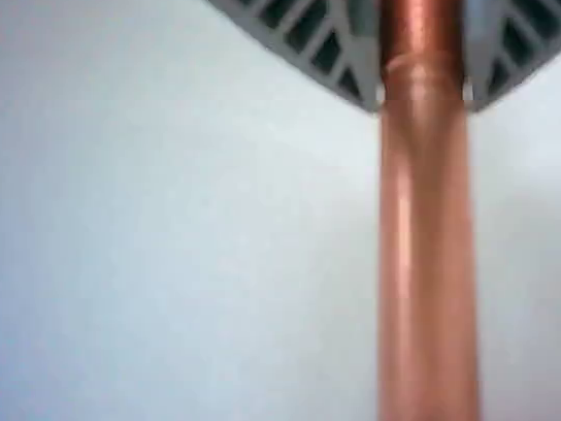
How far is the white paper @ (156, 262) to the spot at (228, 261)? Answer in cm.
Answer:
approximately 2.8 cm
distance camera the spot at (306, 235)
Answer in cm.
Answer:
approximately 15.1 cm
Please report the distance between the lens and the white paper @ (156, 262). Answer in cm.
Answer:
approximately 17.3 cm
